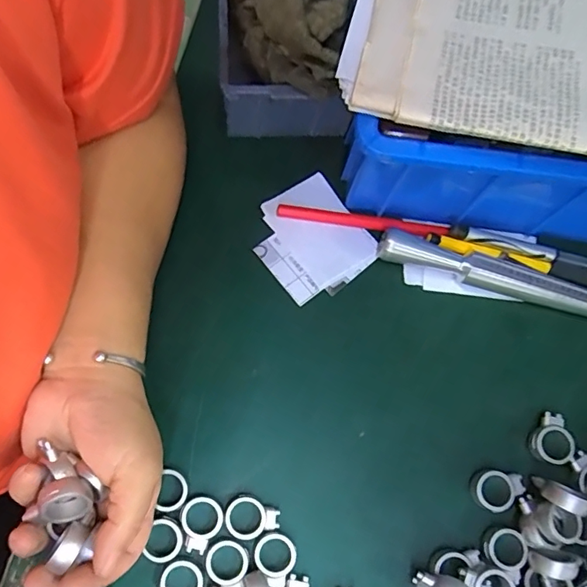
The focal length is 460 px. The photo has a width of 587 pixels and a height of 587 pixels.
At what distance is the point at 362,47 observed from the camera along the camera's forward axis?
289mm

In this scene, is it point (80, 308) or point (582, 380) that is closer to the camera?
point (80, 308)

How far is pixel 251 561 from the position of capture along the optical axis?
260 mm

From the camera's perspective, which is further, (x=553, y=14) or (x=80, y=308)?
(x=553, y=14)

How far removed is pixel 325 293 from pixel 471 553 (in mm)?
194

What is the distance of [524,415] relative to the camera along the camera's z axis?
0.32 meters

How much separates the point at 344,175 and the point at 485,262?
118mm

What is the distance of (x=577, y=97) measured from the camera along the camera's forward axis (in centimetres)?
27.9

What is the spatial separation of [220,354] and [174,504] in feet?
0.33

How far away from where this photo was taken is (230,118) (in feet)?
1.14

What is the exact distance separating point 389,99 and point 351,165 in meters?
0.09

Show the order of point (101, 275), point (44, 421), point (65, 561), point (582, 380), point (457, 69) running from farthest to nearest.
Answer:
point (582, 380) > point (457, 69) > point (101, 275) > point (44, 421) > point (65, 561)

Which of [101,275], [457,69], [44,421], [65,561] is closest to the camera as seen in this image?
[65,561]

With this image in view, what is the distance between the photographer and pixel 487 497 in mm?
291

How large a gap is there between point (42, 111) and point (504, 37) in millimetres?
247

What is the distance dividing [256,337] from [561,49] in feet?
0.77

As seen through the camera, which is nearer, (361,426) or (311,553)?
(311,553)

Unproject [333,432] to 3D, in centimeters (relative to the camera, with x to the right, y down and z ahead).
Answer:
(2.7, 9.7, 30.9)

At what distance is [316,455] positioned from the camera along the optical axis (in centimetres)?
30.2

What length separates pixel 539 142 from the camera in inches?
10.54

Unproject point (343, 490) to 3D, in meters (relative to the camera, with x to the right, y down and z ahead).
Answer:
(0.033, 0.132, 0.296)

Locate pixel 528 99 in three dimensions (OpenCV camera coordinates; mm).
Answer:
(121, -97, 276)

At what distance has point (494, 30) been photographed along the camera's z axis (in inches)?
11.70
